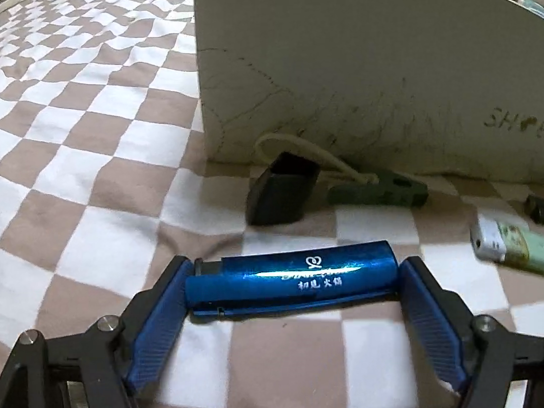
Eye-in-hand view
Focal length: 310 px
[INFO] the blue lighter at (251, 285)_width: 21 mm
[INFO] camera-nearest of the blue lighter at (251, 285) and the brown-and-white checkered cover: the blue lighter
